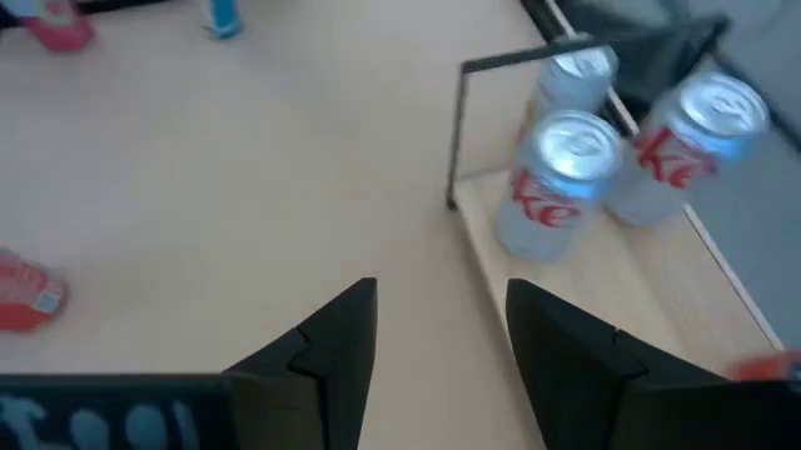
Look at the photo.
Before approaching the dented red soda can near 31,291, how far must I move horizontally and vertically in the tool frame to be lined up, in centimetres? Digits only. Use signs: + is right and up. [-34.0, -12.0]
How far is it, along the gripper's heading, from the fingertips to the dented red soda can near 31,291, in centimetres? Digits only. 21.3
